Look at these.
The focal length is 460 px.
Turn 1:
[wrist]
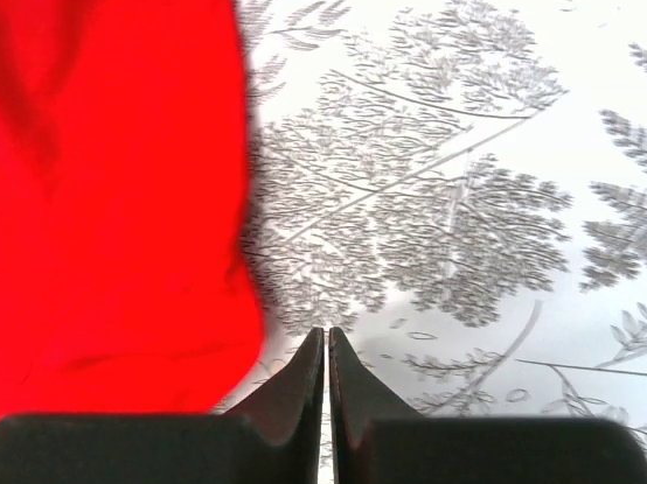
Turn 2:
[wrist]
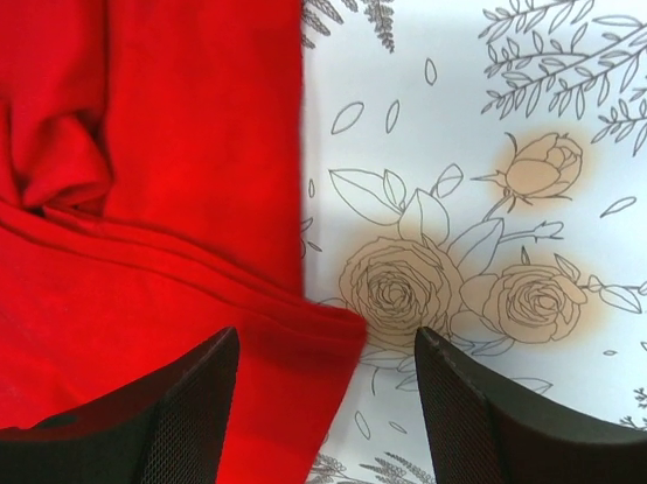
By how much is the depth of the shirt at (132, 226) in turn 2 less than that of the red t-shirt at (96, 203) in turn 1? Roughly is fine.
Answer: 46 mm
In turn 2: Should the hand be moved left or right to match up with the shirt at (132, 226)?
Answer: left
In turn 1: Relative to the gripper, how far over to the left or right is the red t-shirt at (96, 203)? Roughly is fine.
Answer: 102 mm to the left
